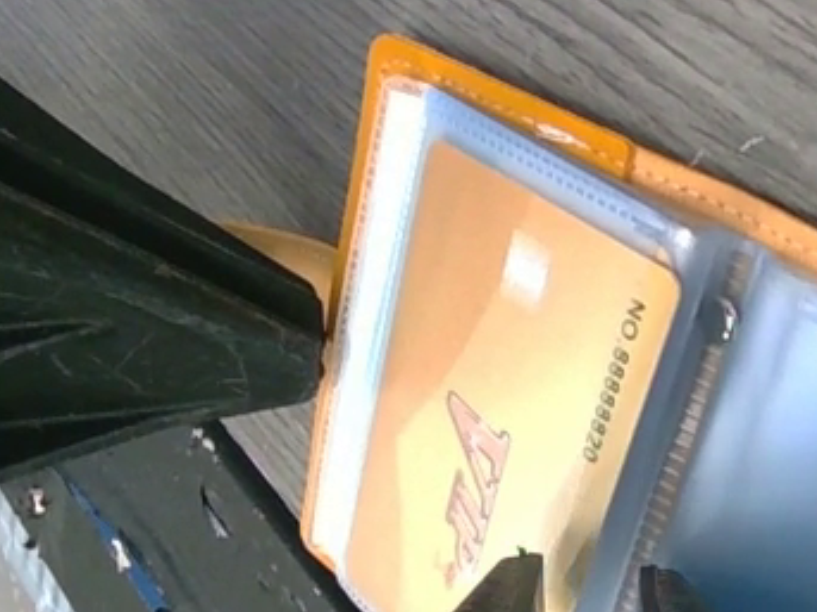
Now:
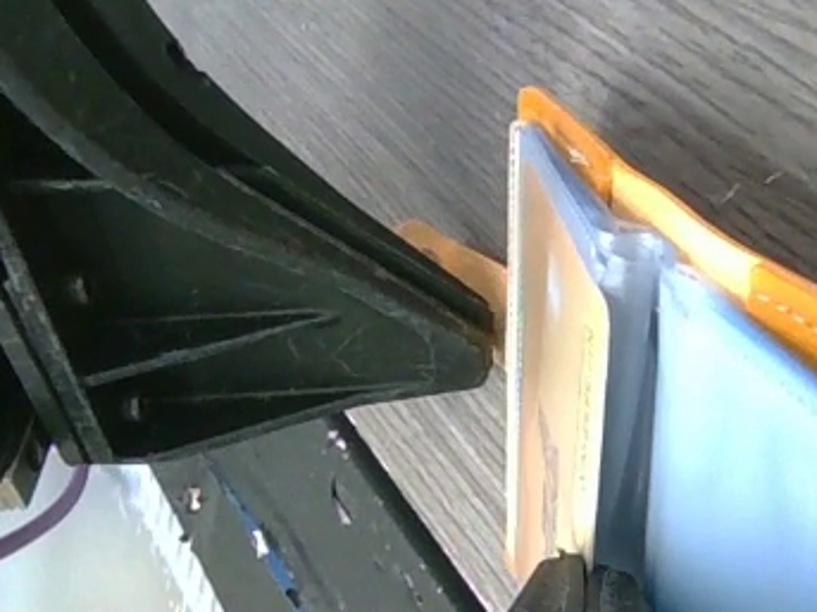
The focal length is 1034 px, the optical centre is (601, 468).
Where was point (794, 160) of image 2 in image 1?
[779, 122]
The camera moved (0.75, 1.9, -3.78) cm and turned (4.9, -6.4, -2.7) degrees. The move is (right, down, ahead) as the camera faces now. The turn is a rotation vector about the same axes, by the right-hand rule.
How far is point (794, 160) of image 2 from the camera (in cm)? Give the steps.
Same point in image 1: (779, 122)
Lens distortion: small
Without the rotation = (779, 122) rotated by (-4.9, 6.4, 2.7) degrees = (909, 222)
Disparity in x = 909 - 794 = 115 px
Pixels from centre = 909 - 601 = 308 px
Depth = (focal length * move right - pixels from centre * move ahead) / disparity = (1034 * 0.75 - 308 * (-3.78)) / 115 = (775.5 - (-1164.24)) / 115 = 1939.74 / 115 = 16.9 cm
